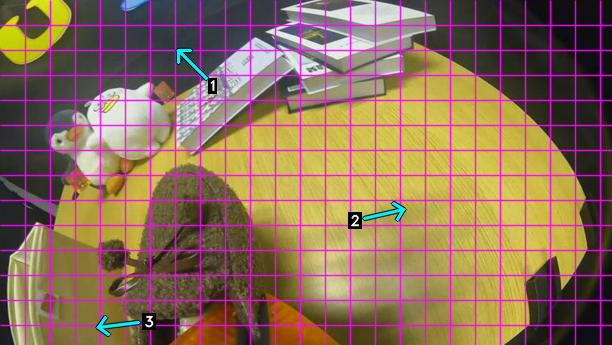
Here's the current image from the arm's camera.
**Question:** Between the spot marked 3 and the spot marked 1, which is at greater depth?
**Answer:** spot marked 1

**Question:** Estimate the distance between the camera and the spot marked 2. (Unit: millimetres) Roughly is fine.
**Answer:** 266

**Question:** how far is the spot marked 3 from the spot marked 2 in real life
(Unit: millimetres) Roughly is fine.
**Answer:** 424

